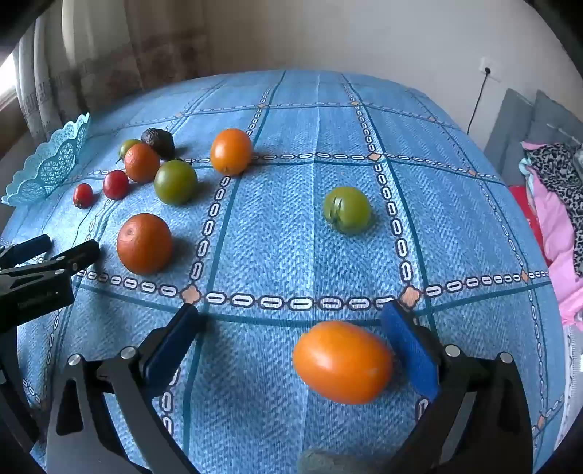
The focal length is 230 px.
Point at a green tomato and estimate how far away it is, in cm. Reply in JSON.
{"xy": [346, 210], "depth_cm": 12.4}
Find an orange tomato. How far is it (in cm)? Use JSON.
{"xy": [343, 362], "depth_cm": 7.4}
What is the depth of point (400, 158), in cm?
18.3
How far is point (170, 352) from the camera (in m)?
0.073
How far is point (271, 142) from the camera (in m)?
0.205
